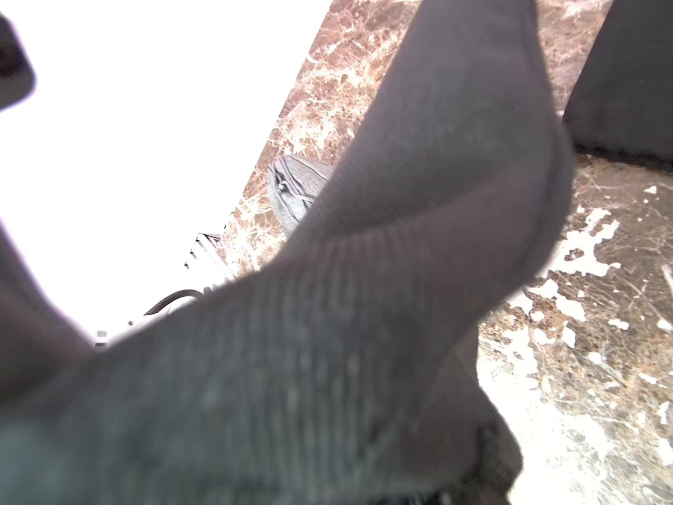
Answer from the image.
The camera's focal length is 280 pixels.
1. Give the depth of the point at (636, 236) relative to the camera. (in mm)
around 214 millimeters
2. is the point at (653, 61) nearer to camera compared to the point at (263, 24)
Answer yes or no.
yes
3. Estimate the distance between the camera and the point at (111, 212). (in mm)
around 538 millimeters
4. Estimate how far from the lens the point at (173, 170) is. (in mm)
around 569 millimeters
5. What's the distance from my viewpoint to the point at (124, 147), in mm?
around 509 millimeters
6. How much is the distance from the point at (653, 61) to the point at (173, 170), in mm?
around 677 millimeters
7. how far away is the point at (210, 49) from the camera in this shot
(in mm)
around 520 millimeters
